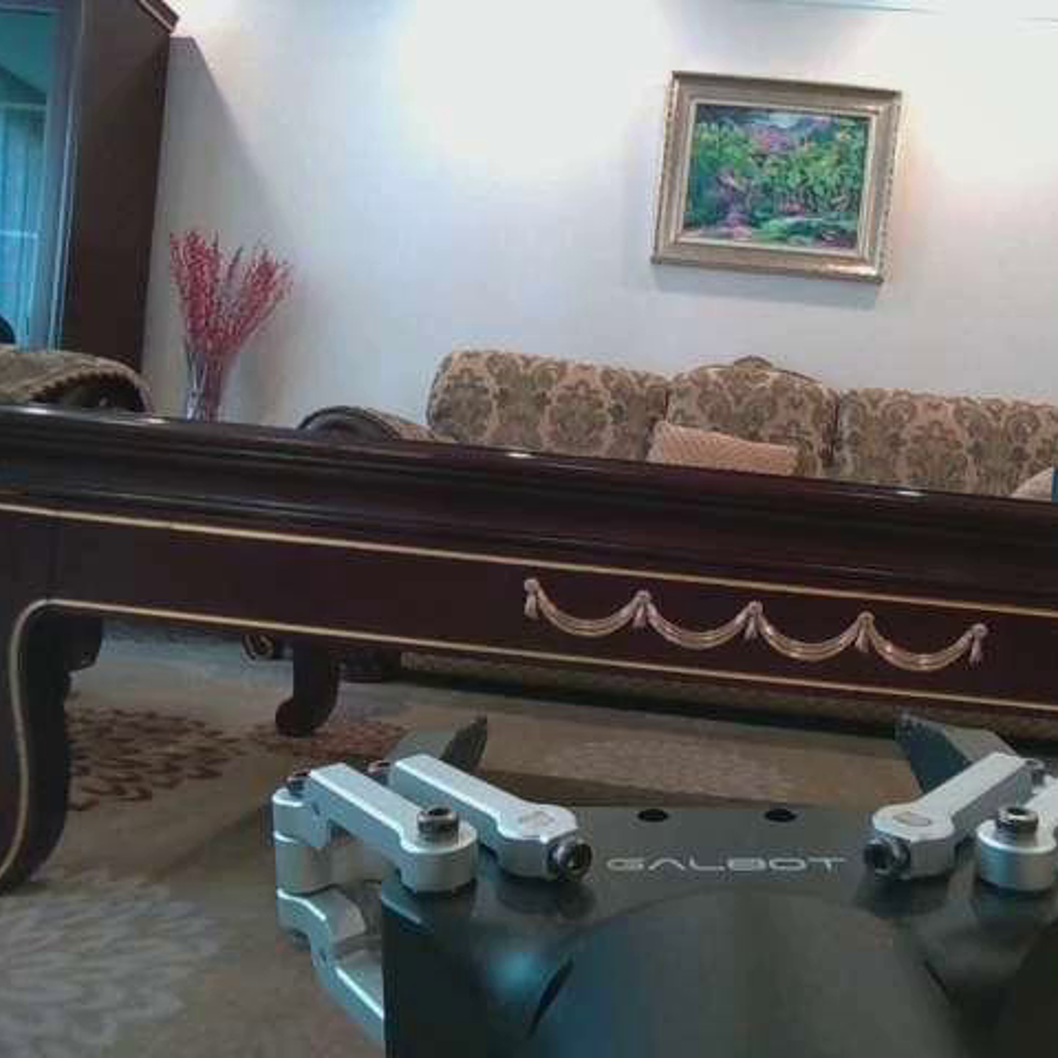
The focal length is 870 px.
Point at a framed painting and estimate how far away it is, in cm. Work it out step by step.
Location: (779, 175)
Opposite edges: (659, 165), (892, 187)
Apparent span = sqrt((892 - 659)^2 + (187 - 165)^2) = 234 px
Real span ≈ 80.4 cm
Depth = focal length * real span / apparent span = 870 * 80.4 / 234 = 298.9 cm
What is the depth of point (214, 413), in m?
2.915
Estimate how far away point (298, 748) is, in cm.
150.3
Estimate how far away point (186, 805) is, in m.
1.200
